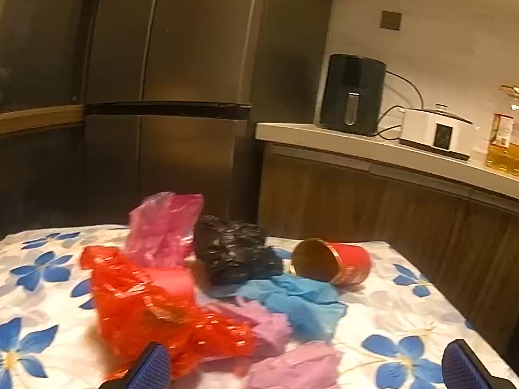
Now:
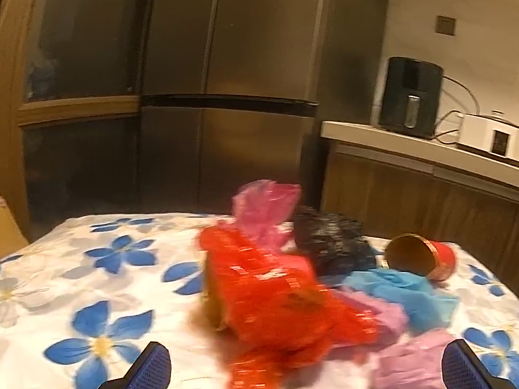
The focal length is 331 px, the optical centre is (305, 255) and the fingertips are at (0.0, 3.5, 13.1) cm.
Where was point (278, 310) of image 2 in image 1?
[137, 327]
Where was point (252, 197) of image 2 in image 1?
[149, 211]
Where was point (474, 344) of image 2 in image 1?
[375, 353]
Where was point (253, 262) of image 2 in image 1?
[121, 280]
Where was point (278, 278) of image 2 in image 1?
[136, 296]
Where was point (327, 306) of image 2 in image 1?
[184, 322]
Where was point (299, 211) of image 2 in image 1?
[201, 221]
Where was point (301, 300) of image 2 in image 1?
[154, 317]
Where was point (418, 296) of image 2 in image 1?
[303, 306]
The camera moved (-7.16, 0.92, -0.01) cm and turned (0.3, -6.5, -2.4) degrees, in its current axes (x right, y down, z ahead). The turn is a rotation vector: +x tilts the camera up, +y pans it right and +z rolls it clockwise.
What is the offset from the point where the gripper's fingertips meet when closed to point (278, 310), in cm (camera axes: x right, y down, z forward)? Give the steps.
Match in image 1: (137, 327)
Lens distortion: too large to triangulate
Depth ≈ 20.1 cm
Right of the camera = (x - centre x) × depth / focal length = (278 - 305) × 20.1 / 331 = -1.6 cm
Down from the camera = (y - centre y) × depth / focal length = (310 - 255) × 20.1 / 331 = 3.3 cm
From the fingertips = (right, down, depth) - fingertips = (-1.6, 3.3, 20.1) - (0.0, 3.5, 13.1) = (-1.6, -0.2, 7.0) cm
Between the fingers? no
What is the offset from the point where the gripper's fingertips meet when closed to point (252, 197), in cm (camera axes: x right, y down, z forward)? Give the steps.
Match in image 1: (149, 211)
Lens distortion: too large to triangulate
Depth ≈ 34.4 cm
Right of the camera ≈ -5.6 cm
Down from the camera ≈ -6.2 cm
From the fingertips = (right, down, depth) - fingertips = (-5.6, -6.2, 34.4) - (0.0, 3.5, 13.1) = (-5.6, -9.7, 21.3) cm
Between the fingers? no
